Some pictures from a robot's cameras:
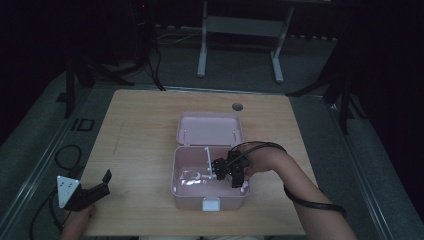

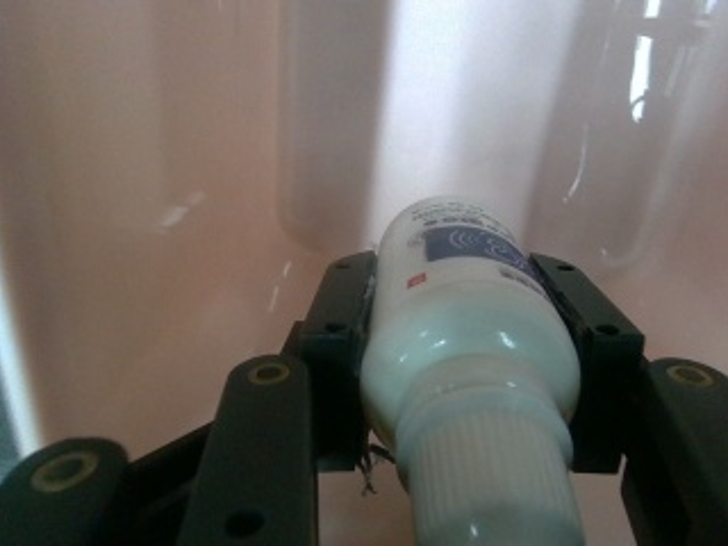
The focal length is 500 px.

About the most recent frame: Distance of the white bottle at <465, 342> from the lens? approx. 6.9 centimetres
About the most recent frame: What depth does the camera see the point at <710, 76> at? approx. 15.3 centimetres
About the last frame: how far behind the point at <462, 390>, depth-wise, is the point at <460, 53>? approx. 9.5 centimetres
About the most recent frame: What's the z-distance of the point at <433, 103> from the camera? approx. 16.5 centimetres
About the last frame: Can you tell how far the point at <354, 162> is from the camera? approx. 17.6 centimetres
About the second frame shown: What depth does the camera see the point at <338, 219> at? approx. 18.6 centimetres
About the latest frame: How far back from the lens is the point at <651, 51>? approx. 15.2 centimetres
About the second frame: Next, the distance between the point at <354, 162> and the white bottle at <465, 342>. approx. 11.9 centimetres
